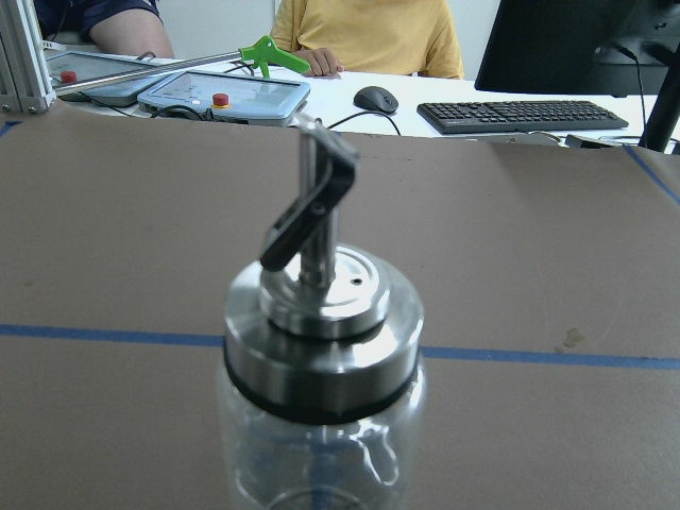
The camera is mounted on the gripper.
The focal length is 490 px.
Which of these two is further from the camera: the surface at (522, 296), the surface at (101, 120)?
Answer: surface at (101, 120)
I'm trying to figure out how much farther back the surface at (128, 51) is than the surface at (336, 406). Any idea? Report lengths in metres. No need to be exact.
Answer: 1.25
Determine the distance from the surface at (101, 120) to the surface at (230, 188). Report lengths in metres. No need to be exact.
Answer: 0.25
Out of the surface at (230, 188) and the surface at (13, 222), which is closer in?
Answer: surface at (13, 222)
How far away from the viewer does the surface at (370, 57) sit? Report lengths in metres. No need to be exact.
Answer: 1.38
If you measured straight from the surface at (13, 222) to the surface at (522, 296) with a ruler, what would you get? Report lengths in metres. No need to be exact.
Answer: 0.44
